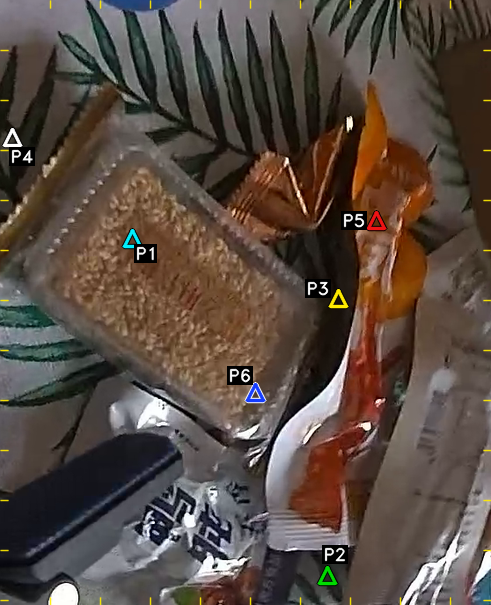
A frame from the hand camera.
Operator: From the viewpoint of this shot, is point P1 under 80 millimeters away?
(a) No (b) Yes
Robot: a
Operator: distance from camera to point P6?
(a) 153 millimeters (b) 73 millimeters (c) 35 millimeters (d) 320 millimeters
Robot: a
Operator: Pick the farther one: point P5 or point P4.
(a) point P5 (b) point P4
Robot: a
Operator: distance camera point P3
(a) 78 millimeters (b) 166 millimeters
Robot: b
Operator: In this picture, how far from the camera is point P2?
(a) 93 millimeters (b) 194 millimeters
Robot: b
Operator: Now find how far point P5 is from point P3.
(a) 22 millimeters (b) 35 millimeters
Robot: b
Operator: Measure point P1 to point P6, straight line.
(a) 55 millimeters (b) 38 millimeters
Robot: a
